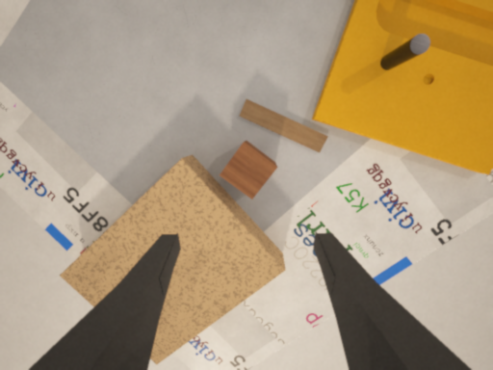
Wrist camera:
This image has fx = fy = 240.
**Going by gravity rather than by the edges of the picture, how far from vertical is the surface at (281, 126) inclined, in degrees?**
90°

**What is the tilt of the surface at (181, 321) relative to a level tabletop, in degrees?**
0°

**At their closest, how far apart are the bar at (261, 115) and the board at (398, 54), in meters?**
0.008 m

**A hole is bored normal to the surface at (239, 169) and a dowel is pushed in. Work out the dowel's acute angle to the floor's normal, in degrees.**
0°

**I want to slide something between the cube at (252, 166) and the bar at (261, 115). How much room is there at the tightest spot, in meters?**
0.018 m

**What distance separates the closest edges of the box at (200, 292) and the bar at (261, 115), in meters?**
0.062 m

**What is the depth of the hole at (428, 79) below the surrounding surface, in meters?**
0.004 m

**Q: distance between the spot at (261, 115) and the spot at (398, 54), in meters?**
0.116 m

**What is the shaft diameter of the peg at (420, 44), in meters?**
0.013 m

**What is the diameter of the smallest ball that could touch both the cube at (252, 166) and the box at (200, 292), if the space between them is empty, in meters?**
0.015 m

